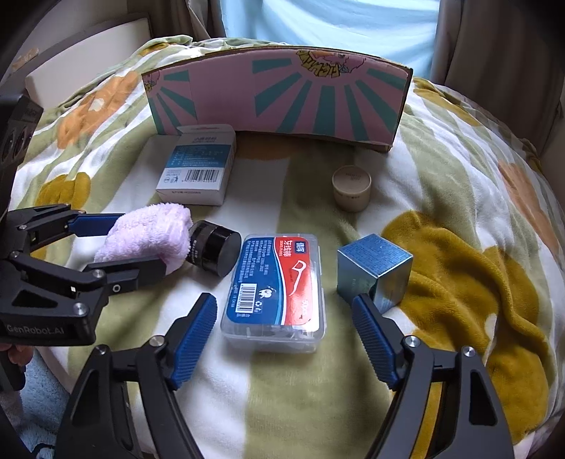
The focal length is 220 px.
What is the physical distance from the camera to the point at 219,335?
0.379 ft

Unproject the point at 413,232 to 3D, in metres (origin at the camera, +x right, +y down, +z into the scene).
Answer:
(0.106, -0.007, 0.155)

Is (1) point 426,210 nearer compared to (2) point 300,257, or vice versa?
(2) point 300,257

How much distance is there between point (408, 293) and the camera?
0.127 metres

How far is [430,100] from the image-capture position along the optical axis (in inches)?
14.46

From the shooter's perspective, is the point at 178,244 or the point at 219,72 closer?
the point at 178,244

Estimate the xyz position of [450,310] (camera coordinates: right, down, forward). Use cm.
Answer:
(10.9, 4.5, 10.5)

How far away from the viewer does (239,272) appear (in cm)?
12.1

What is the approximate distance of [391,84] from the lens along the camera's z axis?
13.8 cm

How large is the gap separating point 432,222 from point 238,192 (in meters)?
0.177

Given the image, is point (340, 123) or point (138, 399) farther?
point (340, 123)

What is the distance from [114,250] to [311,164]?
18.3 centimetres

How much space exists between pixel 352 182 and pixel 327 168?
0.043m

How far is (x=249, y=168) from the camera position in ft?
0.682

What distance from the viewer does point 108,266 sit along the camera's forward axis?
3.40 inches

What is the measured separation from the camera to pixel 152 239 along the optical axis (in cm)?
11.4

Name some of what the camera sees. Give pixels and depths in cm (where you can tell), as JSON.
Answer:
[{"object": "small beige round cap", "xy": [351, 189], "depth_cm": 16.0}, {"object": "black jar", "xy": [214, 252], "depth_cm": 13.5}, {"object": "clear floss-pick box", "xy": [275, 293]}, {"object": "blanket", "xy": [459, 247], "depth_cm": 13.1}, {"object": "white-and-blue carton", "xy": [198, 170], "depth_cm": 18.2}, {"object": "pink cardboard box", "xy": [279, 99], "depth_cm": 17.8}]

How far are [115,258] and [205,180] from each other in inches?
4.03
